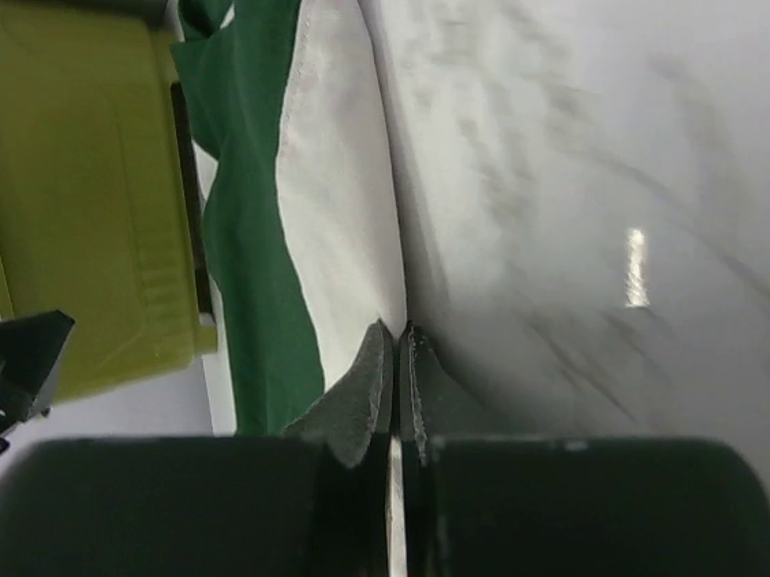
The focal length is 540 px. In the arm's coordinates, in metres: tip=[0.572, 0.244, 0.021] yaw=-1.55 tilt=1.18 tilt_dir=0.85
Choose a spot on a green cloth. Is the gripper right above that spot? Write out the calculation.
Green cloth: pixel (240, 209)
Going straight down, the gripper lands at: (418, 332)
Error right in the picture ≈ -0.165 m
Error up in the picture ≈ 0.023 m
Picture right, in the arm's axes = (cos(yaw), sin(yaw)) = (cos(-1.55), sin(-1.55)) = (0.021, -1.000)
Picture up, in the arm's axes = (-sin(yaw), cos(yaw)) = (1.000, 0.021)
Move = error right · picture right + error up · picture up = -0.165 · (0.021, -1.000) + 0.023 · (1.000, 0.021) = (0.020, 0.165) m
Goal = tip + move = (0.572, 0.244) + (0.020, 0.165) = (0.592, 0.409) m
Distance to move = √(0.020² + 0.165²) = 0.166 m
Lined up (within 0.02 m)? 0.166 ≥ 0.02, so no
